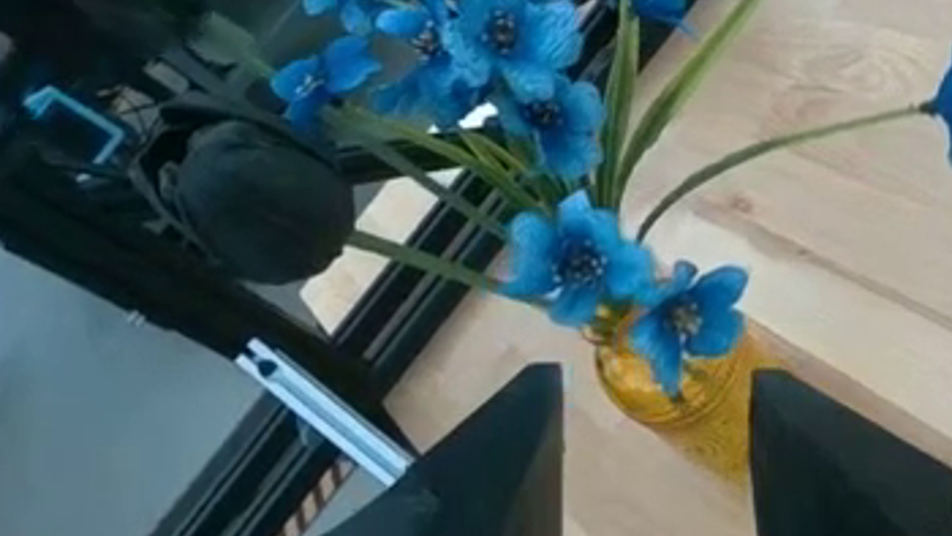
[request] What lateral correction lines the TCP up with the yellow vase? Reply in plain English.
[reply] Seen from the wrist camera, the yellow vase is offset from the fingertips by 3.6 centimetres to the right.
[request] How far to go forward till I'm level with the yellow vase? Reply in plain English.
[reply] The along-axis distance from the fingertips to the yellow vase works out to 21.4 centimetres.
[request] In the gripper frame, how far must I translate up or down so I'm aligned with the yellow vase? Reply in plain English.
[reply] In the gripper frame, the vertical correction needed to align with the yellow vase is 13.6 centimetres down.
